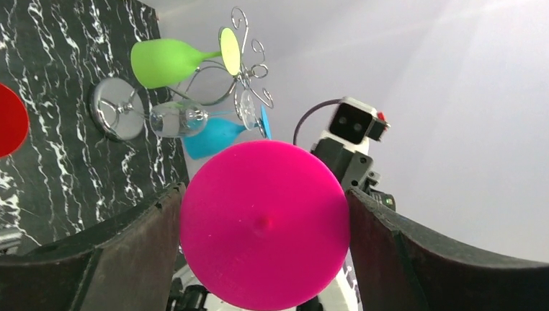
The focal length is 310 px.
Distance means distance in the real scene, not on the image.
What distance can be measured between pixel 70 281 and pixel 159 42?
1.720ft

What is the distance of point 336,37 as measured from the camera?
32.08 inches

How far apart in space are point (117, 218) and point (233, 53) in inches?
18.36

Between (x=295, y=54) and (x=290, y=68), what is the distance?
40mm

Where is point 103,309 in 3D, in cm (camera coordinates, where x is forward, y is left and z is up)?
(7.4, 4.1, -3.7)

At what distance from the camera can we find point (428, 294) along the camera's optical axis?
72mm

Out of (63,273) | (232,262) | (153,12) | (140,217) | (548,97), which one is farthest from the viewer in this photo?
(153,12)

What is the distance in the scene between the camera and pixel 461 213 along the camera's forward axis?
30.43 inches

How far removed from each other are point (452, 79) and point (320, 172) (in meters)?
0.763

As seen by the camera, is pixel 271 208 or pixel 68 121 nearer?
pixel 271 208

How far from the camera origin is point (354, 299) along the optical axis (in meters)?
0.541

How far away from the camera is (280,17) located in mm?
849

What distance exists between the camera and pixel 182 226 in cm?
13.0

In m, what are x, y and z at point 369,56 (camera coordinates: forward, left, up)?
(0.796, -0.242, 0.252)

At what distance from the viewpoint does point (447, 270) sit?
0.211ft

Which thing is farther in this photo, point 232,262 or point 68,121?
point 68,121

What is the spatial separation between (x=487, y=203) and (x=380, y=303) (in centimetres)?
81.2

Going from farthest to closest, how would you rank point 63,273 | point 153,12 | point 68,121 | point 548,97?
point 153,12, point 548,97, point 68,121, point 63,273

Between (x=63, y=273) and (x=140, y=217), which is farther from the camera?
(x=140, y=217)

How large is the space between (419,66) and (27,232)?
34.17 inches

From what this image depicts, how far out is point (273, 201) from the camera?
0.424 feet

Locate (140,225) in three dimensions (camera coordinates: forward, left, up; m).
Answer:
(0.095, 0.041, -0.021)

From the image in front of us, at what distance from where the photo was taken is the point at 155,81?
53.2cm
